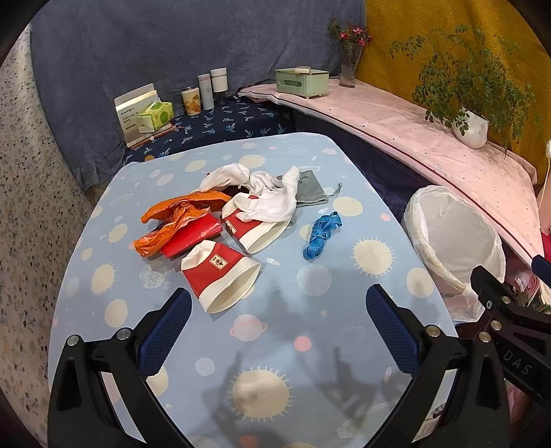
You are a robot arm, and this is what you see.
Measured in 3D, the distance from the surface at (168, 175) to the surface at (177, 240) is 26.9 cm.
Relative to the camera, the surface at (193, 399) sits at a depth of 16.8 cm.
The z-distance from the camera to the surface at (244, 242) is 28.9 cm.
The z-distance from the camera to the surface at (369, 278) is 26.6 cm.
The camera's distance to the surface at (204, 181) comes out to 31.7 cm.
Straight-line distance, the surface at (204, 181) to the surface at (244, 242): 11.7 cm.
